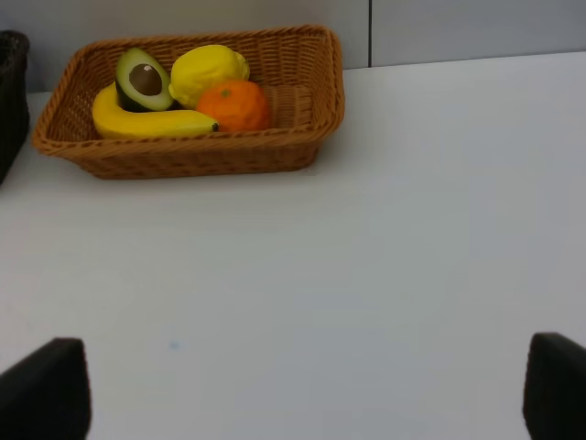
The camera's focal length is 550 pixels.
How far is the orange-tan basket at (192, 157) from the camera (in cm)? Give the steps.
Real span ≈ 29.9 cm
Opposite edges: (40, 116), (345, 94)
Span in pixels = √((345 - 40)² + (116 - 94)²) = 306 px
Depth = focal length · real span / span in pixels = 550 · 29.9 / 306 = 53.7 cm
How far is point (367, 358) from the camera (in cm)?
41.3
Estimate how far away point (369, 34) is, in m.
0.641
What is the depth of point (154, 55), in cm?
63.7
